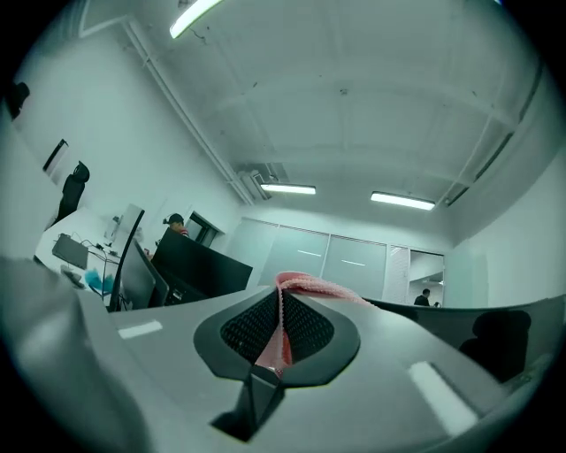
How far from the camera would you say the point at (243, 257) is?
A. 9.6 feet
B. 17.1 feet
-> A
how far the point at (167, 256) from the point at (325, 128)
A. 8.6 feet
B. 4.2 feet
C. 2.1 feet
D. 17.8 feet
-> A
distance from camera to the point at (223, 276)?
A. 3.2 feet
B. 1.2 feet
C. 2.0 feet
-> C
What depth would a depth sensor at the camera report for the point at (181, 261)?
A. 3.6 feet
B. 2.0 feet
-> B
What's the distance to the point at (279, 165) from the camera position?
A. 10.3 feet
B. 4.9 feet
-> A
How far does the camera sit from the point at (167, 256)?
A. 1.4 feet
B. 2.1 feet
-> B
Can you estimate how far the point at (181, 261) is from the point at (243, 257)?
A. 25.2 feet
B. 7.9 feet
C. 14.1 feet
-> B
